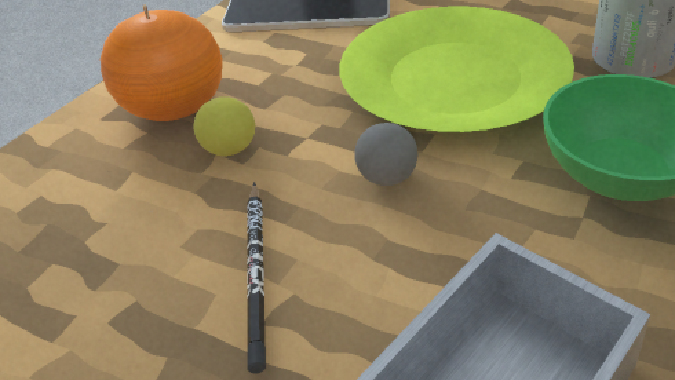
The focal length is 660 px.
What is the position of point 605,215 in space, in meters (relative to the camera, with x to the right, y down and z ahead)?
(0.159, 0.016, 0.382)

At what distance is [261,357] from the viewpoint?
1.097 feet

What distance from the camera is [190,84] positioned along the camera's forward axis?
46.4 centimetres

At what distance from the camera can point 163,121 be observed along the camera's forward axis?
50.3 cm

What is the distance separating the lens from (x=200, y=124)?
44.2 centimetres

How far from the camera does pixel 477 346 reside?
12.88 inches

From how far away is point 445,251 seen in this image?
378 millimetres

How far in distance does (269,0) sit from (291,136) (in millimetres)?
203

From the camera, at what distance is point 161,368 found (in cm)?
34.7

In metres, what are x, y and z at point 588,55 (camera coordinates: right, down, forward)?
(0.203, -0.108, 0.510)

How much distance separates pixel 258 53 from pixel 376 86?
0.414 ft

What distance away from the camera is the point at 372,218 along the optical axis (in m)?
0.405
